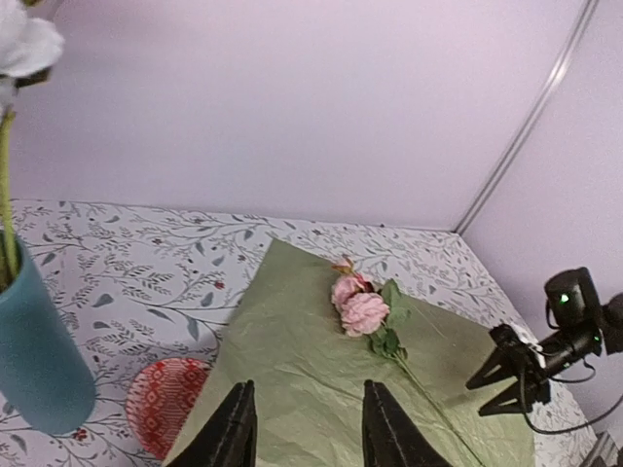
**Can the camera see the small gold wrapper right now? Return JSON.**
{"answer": false}

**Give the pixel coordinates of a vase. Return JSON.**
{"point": [39, 351]}

